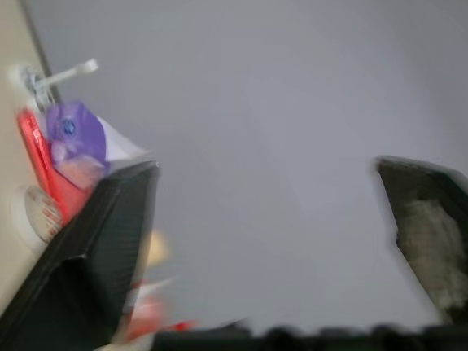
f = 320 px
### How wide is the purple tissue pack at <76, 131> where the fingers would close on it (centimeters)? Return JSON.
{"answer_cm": 7.6}

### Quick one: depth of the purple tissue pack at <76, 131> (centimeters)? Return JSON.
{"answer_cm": 45.7}

